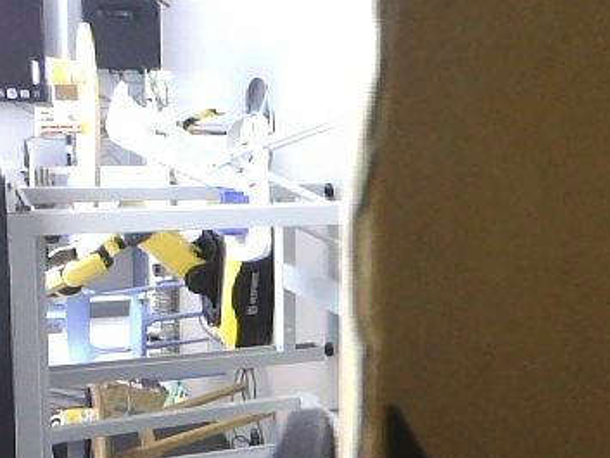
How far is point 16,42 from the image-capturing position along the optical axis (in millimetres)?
5336

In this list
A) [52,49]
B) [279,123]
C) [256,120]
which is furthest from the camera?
[52,49]

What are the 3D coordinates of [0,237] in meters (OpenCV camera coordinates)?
(-0.625, 0.018, 1.792)

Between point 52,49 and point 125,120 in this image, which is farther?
point 52,49

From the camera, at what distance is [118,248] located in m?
3.609

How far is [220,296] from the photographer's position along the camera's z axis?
366.3 centimetres

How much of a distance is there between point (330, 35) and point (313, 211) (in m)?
0.757

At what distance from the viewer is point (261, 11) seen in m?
3.165

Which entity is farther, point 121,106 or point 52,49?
point 52,49

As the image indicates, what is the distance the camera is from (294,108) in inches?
112.72

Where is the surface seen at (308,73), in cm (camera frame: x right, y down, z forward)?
(1.2, -49.6, 273.0)

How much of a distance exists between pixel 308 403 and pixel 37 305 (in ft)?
5.541

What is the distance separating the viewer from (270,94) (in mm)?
3108

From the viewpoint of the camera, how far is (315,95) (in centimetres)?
266.7

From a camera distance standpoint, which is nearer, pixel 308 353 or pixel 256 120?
pixel 256 120

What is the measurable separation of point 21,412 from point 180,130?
1216mm

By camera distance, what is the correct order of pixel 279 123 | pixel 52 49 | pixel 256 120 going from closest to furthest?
pixel 256 120
pixel 279 123
pixel 52 49

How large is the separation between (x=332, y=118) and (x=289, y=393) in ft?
4.643

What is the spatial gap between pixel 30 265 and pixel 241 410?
175.4cm

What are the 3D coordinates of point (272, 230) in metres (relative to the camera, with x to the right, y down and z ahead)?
(-0.096, 0.005, 2.521)

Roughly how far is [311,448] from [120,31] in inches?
218.76

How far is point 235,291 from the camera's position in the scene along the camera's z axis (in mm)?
3282

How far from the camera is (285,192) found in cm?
252.0
